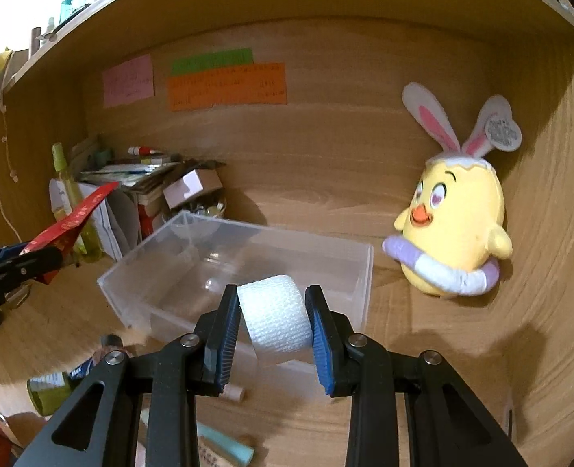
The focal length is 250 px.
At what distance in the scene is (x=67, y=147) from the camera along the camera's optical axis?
1.183ft

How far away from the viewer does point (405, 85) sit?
27.6cm

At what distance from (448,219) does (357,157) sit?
172mm

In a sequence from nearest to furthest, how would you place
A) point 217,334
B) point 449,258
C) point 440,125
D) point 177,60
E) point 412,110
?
point 217,334 < point 449,258 < point 440,125 < point 412,110 < point 177,60

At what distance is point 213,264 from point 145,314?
6.12 inches

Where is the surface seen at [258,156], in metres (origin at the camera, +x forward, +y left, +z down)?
(0.383, 0.044, -0.122)

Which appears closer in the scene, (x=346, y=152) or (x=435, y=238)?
(x=435, y=238)

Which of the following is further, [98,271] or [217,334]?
[98,271]

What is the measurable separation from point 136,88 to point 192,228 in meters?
0.299

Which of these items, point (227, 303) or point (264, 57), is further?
point (264, 57)

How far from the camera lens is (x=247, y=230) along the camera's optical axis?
30.5 centimetres

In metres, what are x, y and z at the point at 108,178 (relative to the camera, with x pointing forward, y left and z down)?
(0.309, 0.273, -0.084)

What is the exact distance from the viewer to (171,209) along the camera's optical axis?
379mm

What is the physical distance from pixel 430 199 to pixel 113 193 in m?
0.417

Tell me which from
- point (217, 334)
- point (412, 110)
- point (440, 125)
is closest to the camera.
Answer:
point (217, 334)

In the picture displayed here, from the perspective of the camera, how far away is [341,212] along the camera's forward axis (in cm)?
40.3

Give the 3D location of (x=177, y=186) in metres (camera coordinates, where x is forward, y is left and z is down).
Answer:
(0.355, 0.167, -0.073)

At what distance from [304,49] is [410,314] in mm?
373

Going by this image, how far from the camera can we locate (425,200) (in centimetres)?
26.2

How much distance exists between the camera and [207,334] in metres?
0.081

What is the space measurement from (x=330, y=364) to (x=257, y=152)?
357 millimetres

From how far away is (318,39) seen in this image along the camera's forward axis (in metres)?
0.269

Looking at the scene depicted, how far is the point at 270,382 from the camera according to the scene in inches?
7.36
